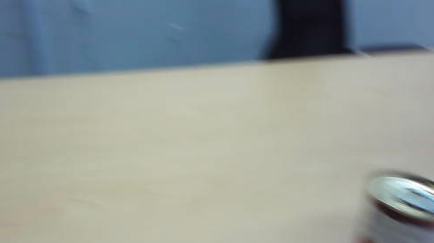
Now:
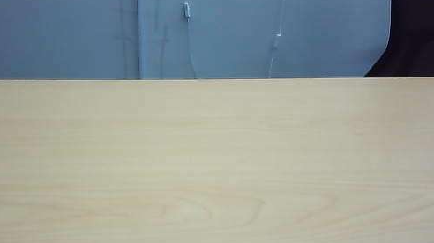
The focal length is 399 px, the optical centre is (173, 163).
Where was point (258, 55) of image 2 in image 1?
[159, 46]
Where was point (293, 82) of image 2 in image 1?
[182, 71]
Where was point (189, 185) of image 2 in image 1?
[76, 181]
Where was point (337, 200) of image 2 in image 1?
[217, 179]
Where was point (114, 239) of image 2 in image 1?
out of view
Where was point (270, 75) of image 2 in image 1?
[173, 65]
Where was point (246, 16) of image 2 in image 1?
[143, 8]
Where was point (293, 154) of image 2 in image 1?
[179, 140]
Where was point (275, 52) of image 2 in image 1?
[175, 43]
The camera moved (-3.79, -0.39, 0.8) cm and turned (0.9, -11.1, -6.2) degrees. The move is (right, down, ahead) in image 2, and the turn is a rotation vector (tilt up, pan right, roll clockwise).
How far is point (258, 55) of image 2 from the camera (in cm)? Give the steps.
In image 1: (159, 46)
Lens distortion: small
Without the rotation = (159, 46) rotated by (-0.9, 11.1, 6.2) degrees = (249, 54)
Disparity in x = 249 - 258 = -9 px, too small to triangulate
Estimated depth: about 197.7 cm
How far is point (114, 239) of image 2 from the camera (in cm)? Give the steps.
In image 1: out of view, so can't triangulate
Estimated depth: about 34.9 cm
